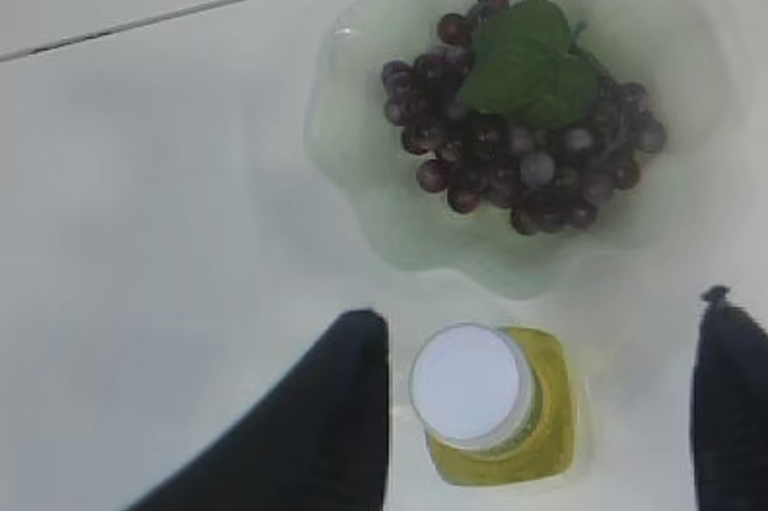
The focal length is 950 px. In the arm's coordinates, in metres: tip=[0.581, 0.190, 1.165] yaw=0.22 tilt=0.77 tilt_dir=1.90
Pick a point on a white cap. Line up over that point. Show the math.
White cap: at (471, 385)
Going straight down, the gripper lands at: (608, 494)
Error right in the image ≈ -0.040 m
Error up in the image ≈ 0.026 m
Image right, in the arm's axes = (cos(yaw), sin(yaw)) = (cos(0.22), sin(0.22)) = (0.976, 0.218)
Image up, in the arm's axes = (-sin(yaw), cos(yaw)) = (-0.218, 0.976)
Move = error right × image right + error up × image up = -0.040 × (0.976, 0.218) + 0.026 × (-0.218, 0.976) = (-0.045, 0.017) m
Target = tip + move = (0.581, 0.190) + (-0.045, 0.017) = (0.536, 0.207) m
Length of the move = √((-0.045)² + 0.017²) = 0.048 m
Lined up before moving (within 0.02 m)? 0.048 ≥ 0.02, so no
